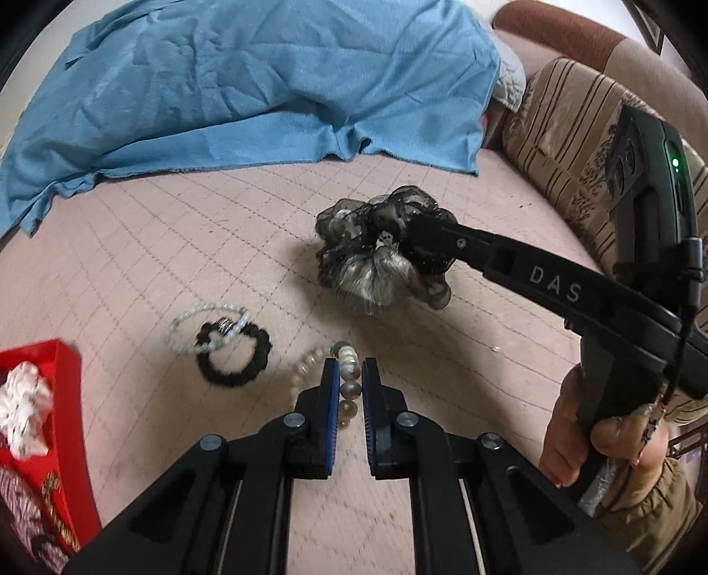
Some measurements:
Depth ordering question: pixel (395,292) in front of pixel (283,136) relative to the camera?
Yes
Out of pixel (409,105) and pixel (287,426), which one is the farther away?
pixel (409,105)
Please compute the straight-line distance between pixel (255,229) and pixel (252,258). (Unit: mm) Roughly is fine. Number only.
37
